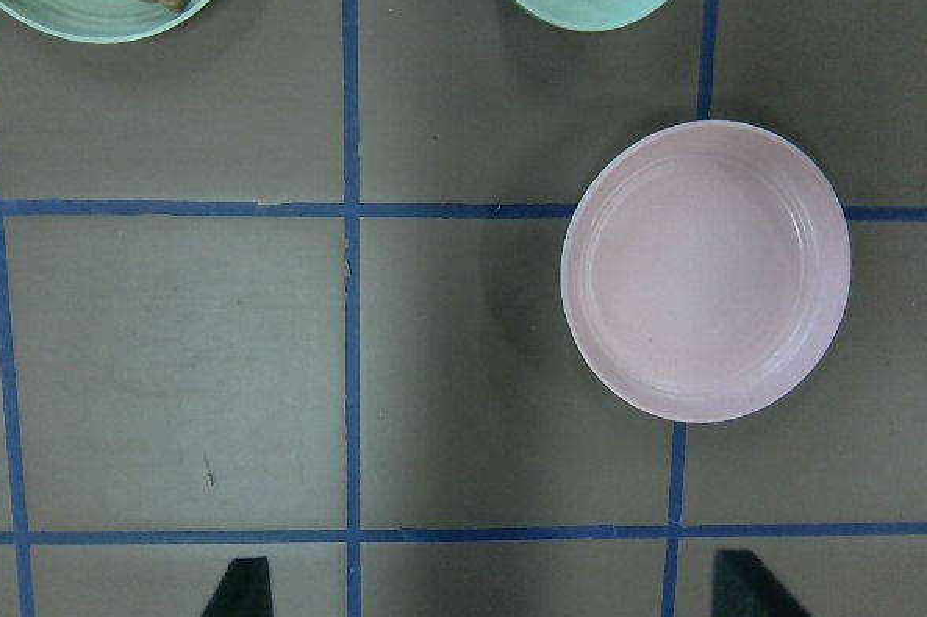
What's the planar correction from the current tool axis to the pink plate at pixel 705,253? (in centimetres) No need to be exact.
The gripper should go 18 cm to the right and 6 cm up.
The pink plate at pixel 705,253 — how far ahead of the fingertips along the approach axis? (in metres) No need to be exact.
Estimated 0.36 m.
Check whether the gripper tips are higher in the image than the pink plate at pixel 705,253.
No.
